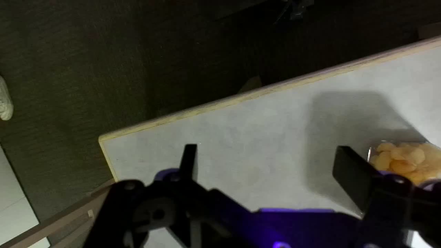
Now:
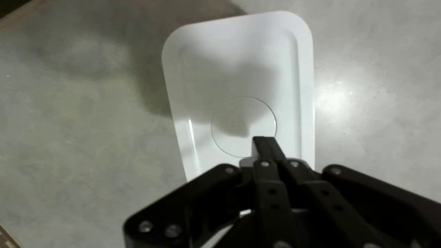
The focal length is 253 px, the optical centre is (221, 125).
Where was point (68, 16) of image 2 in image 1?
[265, 110]
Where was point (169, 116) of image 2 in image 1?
[324, 196]
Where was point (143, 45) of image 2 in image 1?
[320, 141]
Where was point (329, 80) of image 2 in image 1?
out of view
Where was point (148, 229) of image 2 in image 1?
on the gripper
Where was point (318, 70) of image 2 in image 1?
out of view
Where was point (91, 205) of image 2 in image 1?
out of view
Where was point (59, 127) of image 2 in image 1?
[227, 186]
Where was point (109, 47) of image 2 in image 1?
[291, 137]
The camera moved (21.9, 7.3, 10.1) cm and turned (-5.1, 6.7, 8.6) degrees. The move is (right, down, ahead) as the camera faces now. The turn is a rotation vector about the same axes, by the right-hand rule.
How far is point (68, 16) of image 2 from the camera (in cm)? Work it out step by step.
In image 1: (265, 110)
Lens distortion: small
Without the rotation = (265, 110) rotated by (5.1, -6.7, -8.6) degrees = (231, 83)
Shift in x = 231 - 68 = 163 px
Pixels from centre = 231 - 221 = 10 px
Depth = (focal length · move right - pixels from centre · move ahead) / shift = (253 · 21.9 - 10 · 10.1) / 163 = (5540.7 - 101) / 163 = 5439.7 / 163 = 33.4 cm
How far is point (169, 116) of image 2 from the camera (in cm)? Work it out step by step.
In image 1: (324, 196)
Lens distortion: small
Without the rotation = (324, 196) rotated by (5.1, -6.7, -8.6) degrees = (297, 157)
Shift in x = 297 - 169 = 128 px
Pixels from centre = 297 - 221 = 76 px
Depth = (focal length · move right - pixels from centre · move ahead) / shift = (253 · 21.9 - 76 · 10.1) / 128 = (5540.7 - 767.6) / 128 = 4773.1 / 128 = 37.3 cm
